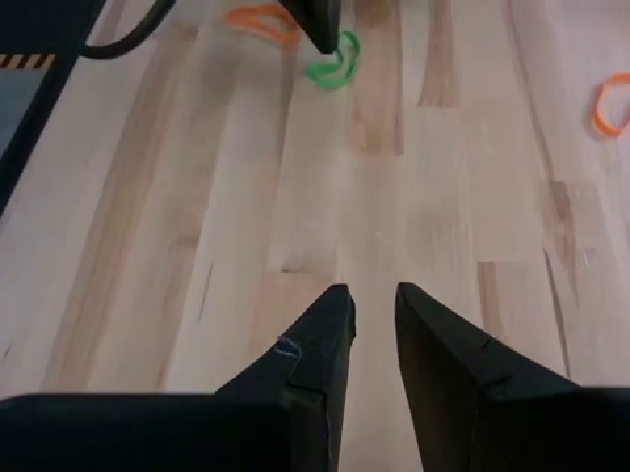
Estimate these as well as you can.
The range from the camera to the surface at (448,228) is 27.3 cm.
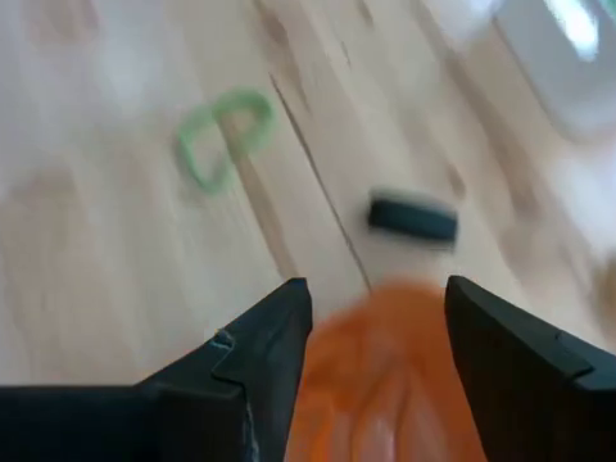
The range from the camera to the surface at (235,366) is 6.4 cm.
